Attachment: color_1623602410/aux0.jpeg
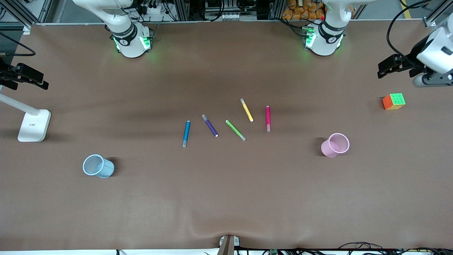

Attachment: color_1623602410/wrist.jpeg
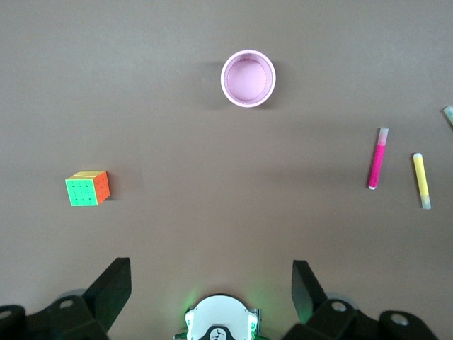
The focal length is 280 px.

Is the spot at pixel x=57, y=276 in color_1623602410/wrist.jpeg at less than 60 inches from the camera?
yep
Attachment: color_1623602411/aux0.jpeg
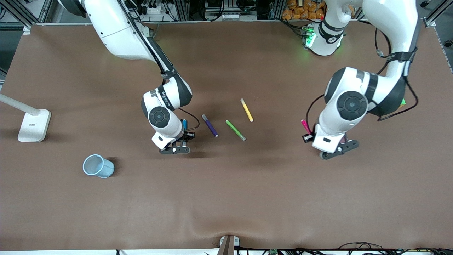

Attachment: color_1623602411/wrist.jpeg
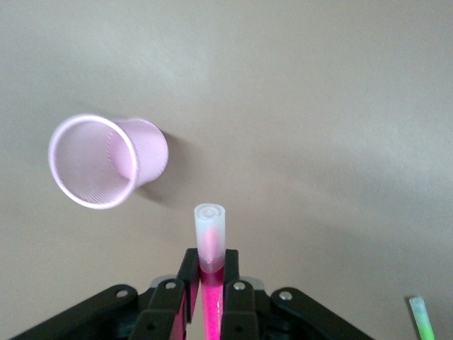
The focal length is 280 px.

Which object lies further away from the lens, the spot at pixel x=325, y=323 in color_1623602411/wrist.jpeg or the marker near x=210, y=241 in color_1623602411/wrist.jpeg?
the marker near x=210, y=241 in color_1623602411/wrist.jpeg
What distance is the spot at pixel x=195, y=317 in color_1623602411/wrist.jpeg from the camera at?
15.4 inches
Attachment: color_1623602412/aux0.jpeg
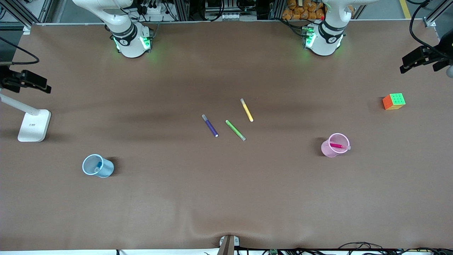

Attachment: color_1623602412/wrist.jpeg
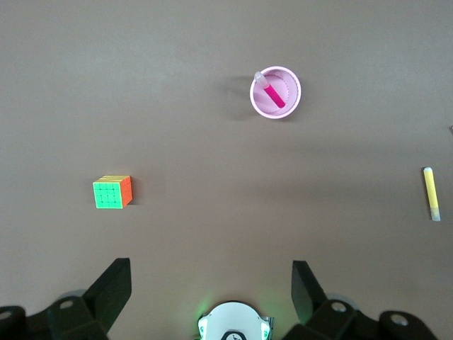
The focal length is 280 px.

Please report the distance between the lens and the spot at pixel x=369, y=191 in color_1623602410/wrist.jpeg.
23.5 inches
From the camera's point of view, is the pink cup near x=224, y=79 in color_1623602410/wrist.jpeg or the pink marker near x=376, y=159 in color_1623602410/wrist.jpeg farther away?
the pink marker
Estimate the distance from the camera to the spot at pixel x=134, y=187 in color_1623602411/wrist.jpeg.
10.4 inches
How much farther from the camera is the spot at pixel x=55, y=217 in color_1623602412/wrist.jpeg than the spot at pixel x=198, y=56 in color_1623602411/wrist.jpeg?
13.6 inches
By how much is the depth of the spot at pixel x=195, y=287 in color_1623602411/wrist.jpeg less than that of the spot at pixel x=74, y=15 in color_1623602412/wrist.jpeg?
16.1 inches
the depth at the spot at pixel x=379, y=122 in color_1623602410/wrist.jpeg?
21.8 inches
